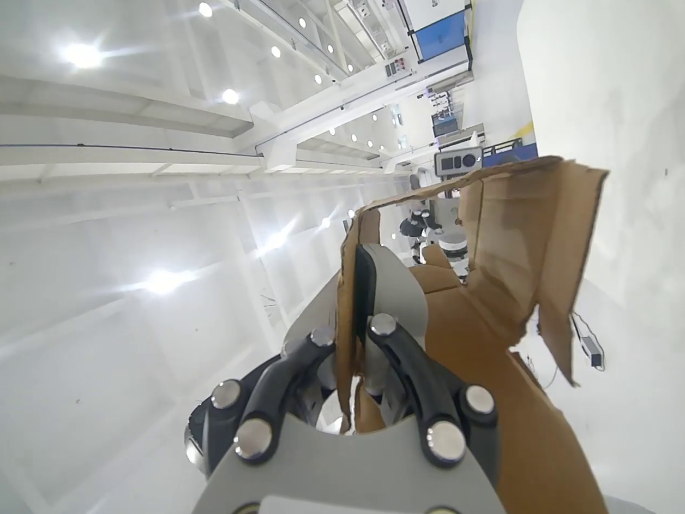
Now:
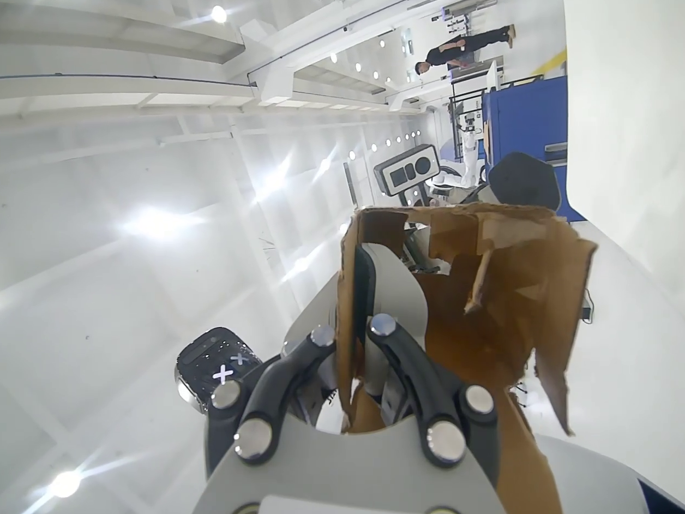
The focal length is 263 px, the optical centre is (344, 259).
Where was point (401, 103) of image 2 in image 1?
[394, 166]
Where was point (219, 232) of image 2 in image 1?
[222, 288]
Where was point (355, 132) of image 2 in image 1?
[353, 193]
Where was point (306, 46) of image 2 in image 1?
[307, 122]
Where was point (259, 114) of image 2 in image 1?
[265, 180]
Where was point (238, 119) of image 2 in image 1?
[245, 185]
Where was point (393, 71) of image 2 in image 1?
[385, 140]
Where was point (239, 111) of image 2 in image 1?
[246, 178]
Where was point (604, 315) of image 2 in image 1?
[612, 360]
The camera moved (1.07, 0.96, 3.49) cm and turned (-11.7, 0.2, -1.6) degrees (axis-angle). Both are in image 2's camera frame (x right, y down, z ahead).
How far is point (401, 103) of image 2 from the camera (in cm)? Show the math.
Match in image 1: (394, 166)
Lens distortion: small
Corrected for the turn = (394, 166) rotated by (11.7, -0.2, 1.6) degrees = (402, 102)
Parallax in x = 402 − 401 = 1 px, too small to triangulate
Estimated depth ≈ 644.2 cm
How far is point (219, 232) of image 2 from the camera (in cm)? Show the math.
Match in image 1: (222, 288)
Lens distortion: small
Corrected for the turn = (222, 288) rotated by (11.7, -0.2, 1.6) degrees = (221, 231)
Parallax in x = 221 − 219 = 2 px, too small to triangulate
Estimated depth ≈ 366.7 cm
